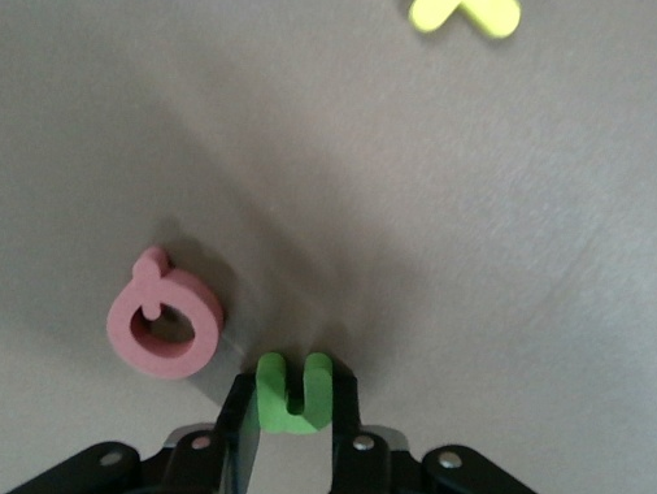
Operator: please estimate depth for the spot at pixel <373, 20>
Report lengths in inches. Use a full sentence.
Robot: Along the camera's viewing axis, the spot at pixel <373, 20> is 4.7 inches out.
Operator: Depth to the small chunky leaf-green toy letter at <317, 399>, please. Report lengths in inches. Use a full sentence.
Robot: From the viewpoint of this photo, the small chunky leaf-green toy letter at <317, 399> is 5.9 inches away.
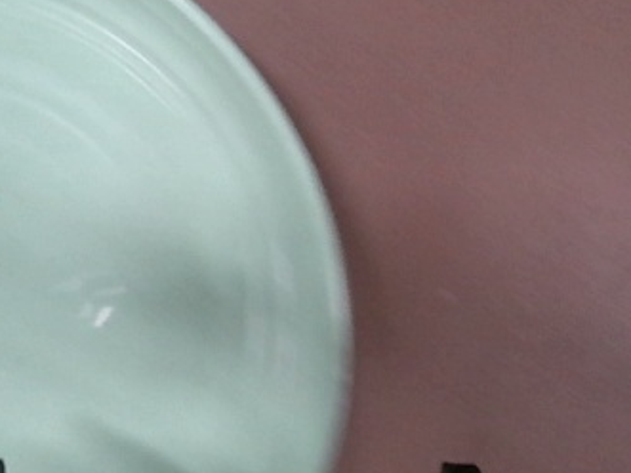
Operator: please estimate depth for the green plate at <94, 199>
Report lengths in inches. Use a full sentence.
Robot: Along the camera's viewing axis, the green plate at <94, 199> is 7.0 inches out.
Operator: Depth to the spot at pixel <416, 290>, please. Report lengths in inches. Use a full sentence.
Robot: From the viewpoint of this photo, the spot at pixel <416, 290> is 7.5 inches away.
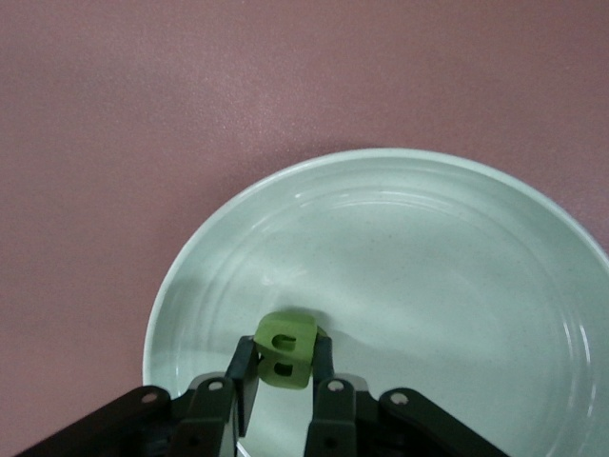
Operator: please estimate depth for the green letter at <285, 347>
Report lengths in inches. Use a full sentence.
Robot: Along the camera's viewing axis, the green letter at <285, 347> is 6.0 inches out.
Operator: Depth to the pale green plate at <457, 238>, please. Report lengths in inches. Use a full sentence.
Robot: From the viewpoint of this photo, the pale green plate at <457, 238> is 6.1 inches away.
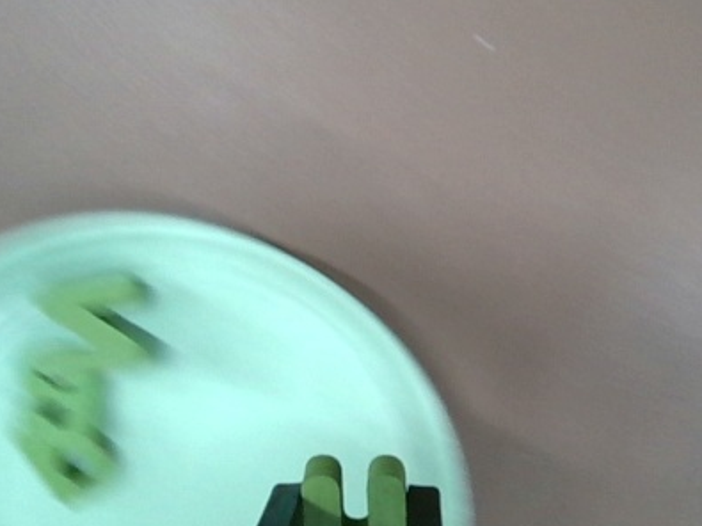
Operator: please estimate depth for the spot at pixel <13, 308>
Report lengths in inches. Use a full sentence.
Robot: Along the camera's viewing axis, the spot at pixel <13, 308> is 9.0 inches out.
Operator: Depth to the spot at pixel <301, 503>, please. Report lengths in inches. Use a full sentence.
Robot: From the viewpoint of this photo, the spot at pixel <301, 503> is 6.0 inches away.
